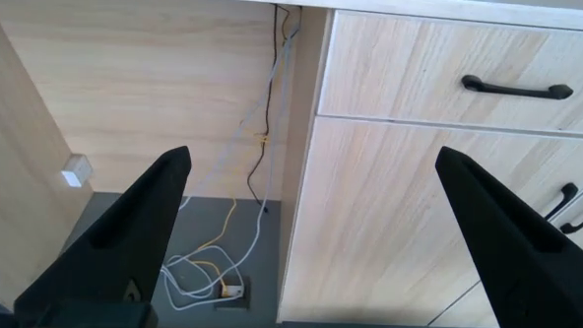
From this vantage point, how far off is the spot at 141,134?
Options: 2.198 metres | 4.229 metres | 1.142 metres | 0.593 metres
Answer:
1.142 metres
For the log: distance between the spot at 141,134 and the spot at 18,115?
Options: 0.660 metres | 0.323 metres | 1.349 metres | 0.158 metres
Answer:
0.323 metres
Tell me the distance from the camera to the spot at 28,216.
Options: 1.854 metres | 0.558 metres | 1.017 metres | 3.381 metres
Answer:
1.017 metres
Could you figure out which of the spot at 569,180 and the floor at 192,277 is farther away?
Options: the floor at 192,277 | the spot at 569,180
Answer:
the floor at 192,277
